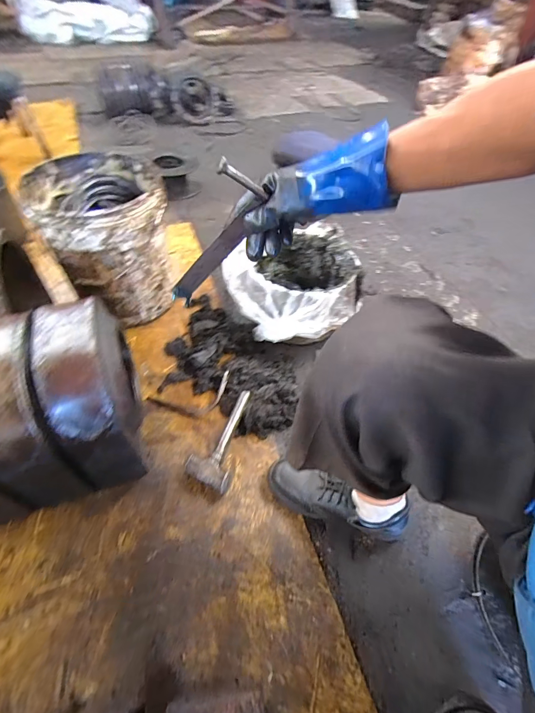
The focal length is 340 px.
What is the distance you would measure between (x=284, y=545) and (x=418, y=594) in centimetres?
24.8

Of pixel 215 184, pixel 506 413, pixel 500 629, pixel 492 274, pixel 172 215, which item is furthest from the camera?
pixel 215 184

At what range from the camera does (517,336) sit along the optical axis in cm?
102.7

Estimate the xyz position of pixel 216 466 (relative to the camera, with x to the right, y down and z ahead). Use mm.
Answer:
(-103, 221, 688)

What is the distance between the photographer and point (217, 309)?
3.284ft

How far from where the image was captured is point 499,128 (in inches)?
12.55

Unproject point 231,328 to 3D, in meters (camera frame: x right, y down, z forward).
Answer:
(-0.098, -0.076, 0.929)

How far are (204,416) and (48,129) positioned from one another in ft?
6.80

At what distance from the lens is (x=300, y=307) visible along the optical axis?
2.773ft

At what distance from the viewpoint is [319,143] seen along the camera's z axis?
1.44 meters

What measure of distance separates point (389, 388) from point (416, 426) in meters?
0.04

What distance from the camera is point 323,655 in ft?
1.78

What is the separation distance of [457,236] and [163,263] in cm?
115.2

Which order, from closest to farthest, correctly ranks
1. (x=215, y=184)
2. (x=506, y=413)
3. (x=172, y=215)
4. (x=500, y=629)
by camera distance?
(x=506, y=413) < (x=500, y=629) < (x=172, y=215) < (x=215, y=184)

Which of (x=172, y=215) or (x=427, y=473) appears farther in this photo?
(x=172, y=215)

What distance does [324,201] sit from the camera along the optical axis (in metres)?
0.42

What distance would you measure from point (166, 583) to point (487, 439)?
576 millimetres

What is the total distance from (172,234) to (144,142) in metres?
0.87

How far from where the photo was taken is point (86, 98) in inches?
81.43

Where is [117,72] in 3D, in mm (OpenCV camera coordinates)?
(-818, -1551, 1859)

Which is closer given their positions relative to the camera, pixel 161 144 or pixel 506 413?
pixel 506 413

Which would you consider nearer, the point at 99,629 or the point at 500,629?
the point at 500,629

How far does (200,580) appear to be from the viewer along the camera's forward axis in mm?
600
